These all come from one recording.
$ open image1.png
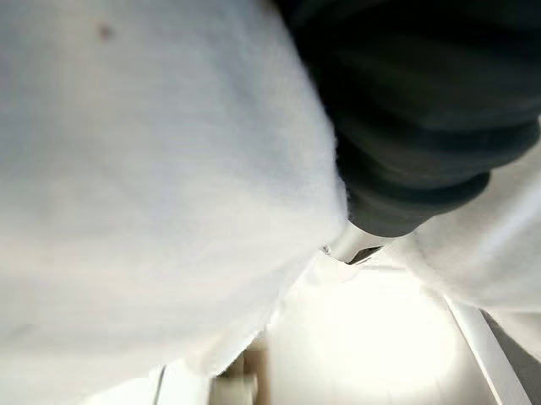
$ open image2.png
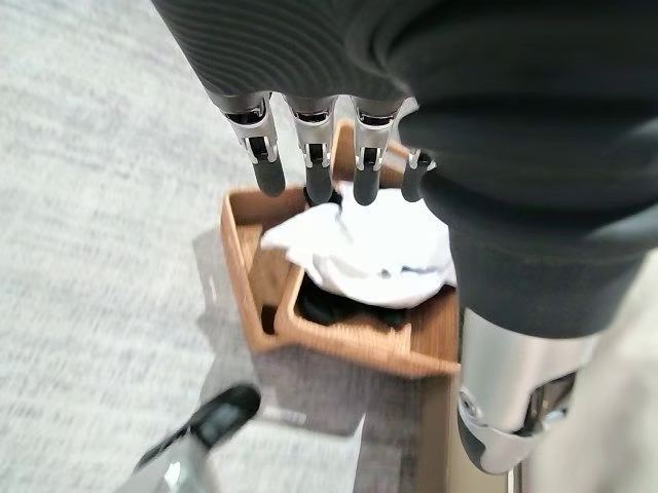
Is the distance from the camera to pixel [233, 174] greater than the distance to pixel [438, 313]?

yes

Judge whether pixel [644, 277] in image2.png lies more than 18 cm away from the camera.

yes

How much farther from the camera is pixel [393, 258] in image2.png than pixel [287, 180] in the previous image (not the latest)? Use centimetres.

42.3

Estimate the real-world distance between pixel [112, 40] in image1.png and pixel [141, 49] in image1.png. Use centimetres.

0.7

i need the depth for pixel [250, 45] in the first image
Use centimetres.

5.1

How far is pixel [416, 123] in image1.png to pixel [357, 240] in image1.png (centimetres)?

4.4

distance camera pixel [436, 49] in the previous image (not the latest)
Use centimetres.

3.9

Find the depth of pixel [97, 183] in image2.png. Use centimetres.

59.7

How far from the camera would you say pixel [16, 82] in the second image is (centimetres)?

60.2

